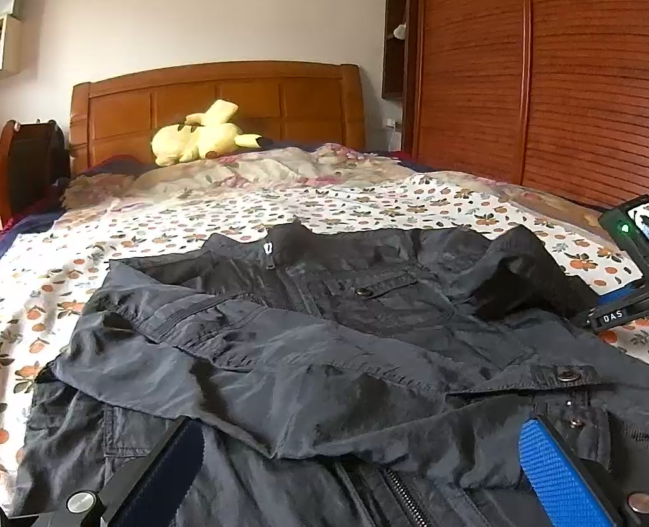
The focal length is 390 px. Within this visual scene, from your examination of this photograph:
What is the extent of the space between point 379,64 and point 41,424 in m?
2.273

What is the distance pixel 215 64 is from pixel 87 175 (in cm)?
81.4

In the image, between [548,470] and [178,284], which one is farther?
[178,284]

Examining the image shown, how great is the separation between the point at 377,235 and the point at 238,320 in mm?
320

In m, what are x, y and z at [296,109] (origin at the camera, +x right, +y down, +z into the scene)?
(-0.154, -0.788, 1.874)

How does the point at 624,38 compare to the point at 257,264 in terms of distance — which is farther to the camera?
the point at 624,38

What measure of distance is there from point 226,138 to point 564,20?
4.484 feet

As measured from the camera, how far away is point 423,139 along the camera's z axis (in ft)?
5.497

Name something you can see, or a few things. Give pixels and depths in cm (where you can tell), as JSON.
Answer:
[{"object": "yellow plush toy", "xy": [204, 133], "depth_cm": 159.8}, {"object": "large jacket", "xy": [339, 390], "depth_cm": 24.5}, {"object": "dark chair", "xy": [32, 167]}]

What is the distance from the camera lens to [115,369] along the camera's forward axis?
298mm

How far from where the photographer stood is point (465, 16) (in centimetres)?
125.4

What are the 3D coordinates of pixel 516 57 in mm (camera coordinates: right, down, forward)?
(613, -716, 1053)

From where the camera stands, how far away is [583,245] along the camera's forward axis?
0.585 metres

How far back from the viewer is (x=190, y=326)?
36.2 centimetres

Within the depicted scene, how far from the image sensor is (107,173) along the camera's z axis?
57.20 inches

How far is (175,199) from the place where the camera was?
1.142 metres

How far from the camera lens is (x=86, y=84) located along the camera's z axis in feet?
4.968
